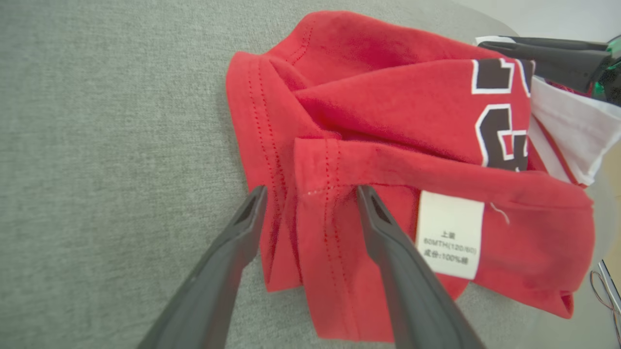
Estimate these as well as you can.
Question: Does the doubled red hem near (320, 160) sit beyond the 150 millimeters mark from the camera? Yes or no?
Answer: no

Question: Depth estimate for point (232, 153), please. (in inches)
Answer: 4.7 inches

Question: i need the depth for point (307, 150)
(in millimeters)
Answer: 95 millimeters

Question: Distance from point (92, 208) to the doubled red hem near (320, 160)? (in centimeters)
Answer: 9.3 centimeters

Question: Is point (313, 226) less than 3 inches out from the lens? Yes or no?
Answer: no

